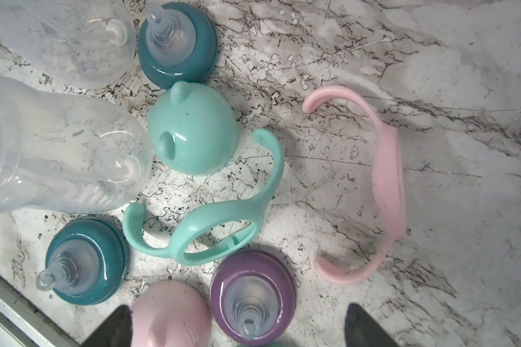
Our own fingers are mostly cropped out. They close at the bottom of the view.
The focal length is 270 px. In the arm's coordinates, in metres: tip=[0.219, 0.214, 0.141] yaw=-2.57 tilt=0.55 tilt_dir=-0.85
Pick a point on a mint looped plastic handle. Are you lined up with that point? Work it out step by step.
Mint looped plastic handle: at (212, 214)
Where the gripper would land: (253, 251)
Error right in the picture ≈ -0.024 m
Error up in the picture ≈ 0.030 m
Picture right, in the arm's axes = (cos(yaw), sin(yaw)) = (cos(-2.57), sin(-2.57)) = (-0.841, -0.541)
Picture up, in the arm's axes = (-sin(yaw), cos(yaw)) = (0.541, -0.841)
Move = error right × picture right + error up × picture up = -0.024 × (-0.841, -0.541) + 0.030 × (0.541, -0.841) = (0.036, -0.012) m
New position = tip + move = (0.219, 0.214) + (0.036, -0.012) = (0.255, 0.202) m
Distance to move = √(0.036² + (-0.012)²) = 0.038 m
Lined up (within 0.02 m)? 0.038 ≥ 0.02, so no
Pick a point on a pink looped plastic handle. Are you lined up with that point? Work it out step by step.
Pink looped plastic handle: at (388, 169)
Where the gripper would land: (253, 251)
Error right in the picture ≈ 0.079 m
Error up in the picture ≈ 0.056 m
Picture right, in the arm's axes = (cos(yaw), sin(yaw)) = (cos(-2.57), sin(-2.57)) = (-0.841, -0.541)
Picture up, in the arm's axes = (-sin(yaw), cos(yaw)) = (0.541, -0.841)
Move = error right × picture right + error up × picture up = 0.079 × (-0.841, -0.541) + 0.056 × (0.541, -0.841) = (-0.036, -0.090) m
New position = tip + move = (0.219, 0.214) + (-0.036, -0.090) = (0.183, 0.124) m
Distance to move = √((-0.036)² + (-0.090)²) = 0.097 m
Lined up (within 0.02 m)? 0.097 ≥ 0.02, so no
